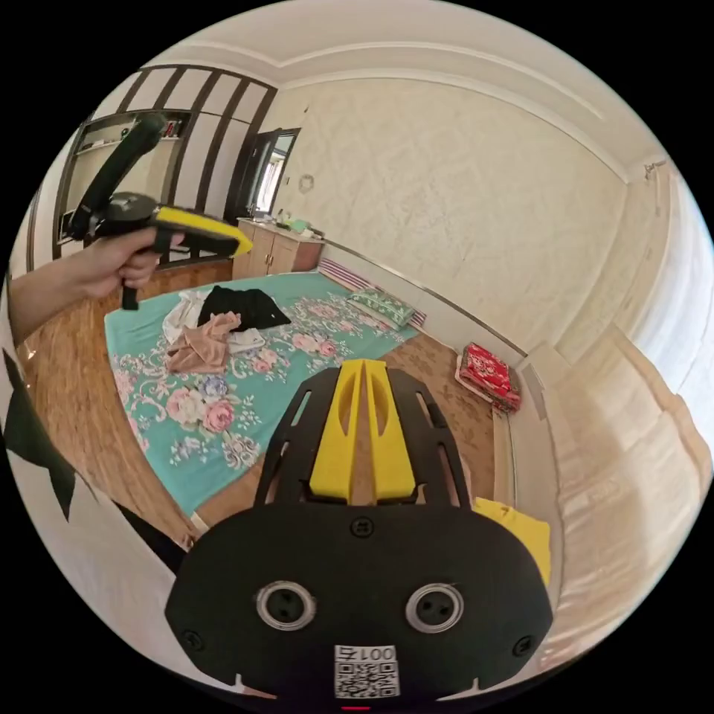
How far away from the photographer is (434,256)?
6.033ft

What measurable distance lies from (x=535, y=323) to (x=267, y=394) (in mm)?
2298

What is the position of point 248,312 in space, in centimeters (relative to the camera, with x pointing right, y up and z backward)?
(-74.0, 35.4, -124.4)

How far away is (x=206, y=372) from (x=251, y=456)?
443 mm

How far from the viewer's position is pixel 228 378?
2.725 ft

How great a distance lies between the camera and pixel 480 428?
1235 mm

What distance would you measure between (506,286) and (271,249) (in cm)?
257.9

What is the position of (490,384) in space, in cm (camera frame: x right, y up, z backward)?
(101.5, -14.3, -144.5)

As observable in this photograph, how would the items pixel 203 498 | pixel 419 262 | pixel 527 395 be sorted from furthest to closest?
1. pixel 419 262
2. pixel 527 395
3. pixel 203 498

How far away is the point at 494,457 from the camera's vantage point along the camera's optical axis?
1.051m

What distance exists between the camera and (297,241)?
1962 mm

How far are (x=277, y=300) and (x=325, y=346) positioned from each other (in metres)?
0.648

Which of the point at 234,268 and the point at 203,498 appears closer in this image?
the point at 203,498

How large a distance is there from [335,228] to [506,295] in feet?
6.623

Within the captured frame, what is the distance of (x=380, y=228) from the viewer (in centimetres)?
196.4

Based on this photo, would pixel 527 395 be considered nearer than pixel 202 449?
No

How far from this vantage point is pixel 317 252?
230.8 centimetres

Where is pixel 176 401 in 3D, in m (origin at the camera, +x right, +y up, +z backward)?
(-0.726, -0.140, -0.633)

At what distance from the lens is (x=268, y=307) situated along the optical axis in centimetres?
138.6

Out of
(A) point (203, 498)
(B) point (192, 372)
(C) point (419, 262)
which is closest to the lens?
(A) point (203, 498)

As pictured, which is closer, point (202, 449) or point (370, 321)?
point (202, 449)

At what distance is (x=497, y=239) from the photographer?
147.9 cm

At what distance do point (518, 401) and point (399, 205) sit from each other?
7.001 ft
